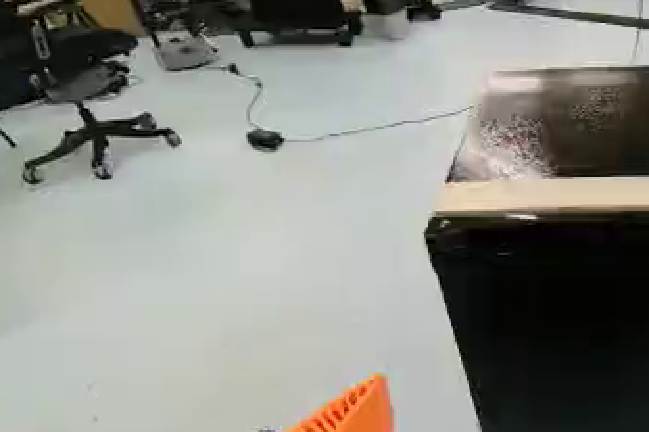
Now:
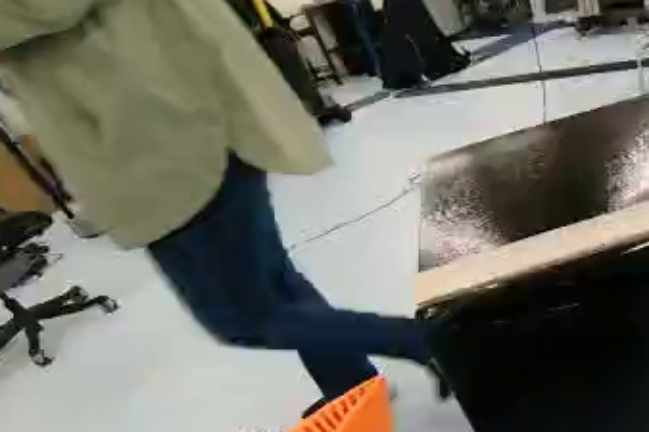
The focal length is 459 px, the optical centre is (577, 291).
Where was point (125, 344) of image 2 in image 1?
[181, 181]
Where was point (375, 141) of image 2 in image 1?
[457, 46]
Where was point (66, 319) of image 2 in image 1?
[131, 142]
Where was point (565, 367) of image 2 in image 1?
[566, 318]
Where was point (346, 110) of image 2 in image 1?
[437, 8]
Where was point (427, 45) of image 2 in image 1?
out of view
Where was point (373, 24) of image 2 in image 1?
out of view
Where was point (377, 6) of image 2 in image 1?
out of view
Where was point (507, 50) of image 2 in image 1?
out of view
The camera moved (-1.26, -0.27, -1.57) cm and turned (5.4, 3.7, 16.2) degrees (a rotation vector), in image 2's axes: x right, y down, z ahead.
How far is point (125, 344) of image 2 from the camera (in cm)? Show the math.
Same point in image 1: (181, 181)
Lens distortion: too large to triangulate
Estimated depth ≈ 195.2 cm
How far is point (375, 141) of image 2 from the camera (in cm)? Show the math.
Same point in image 1: (457, 46)
Lens distortion: small
With the camera's turn undone = (457, 46) rotated by (-5.4, -3.7, -16.2) degrees = (374, 139)
Parallax in y = 139 − 141 = -2 px, too small to triangulate
Estimated depth ≈ 366.5 cm
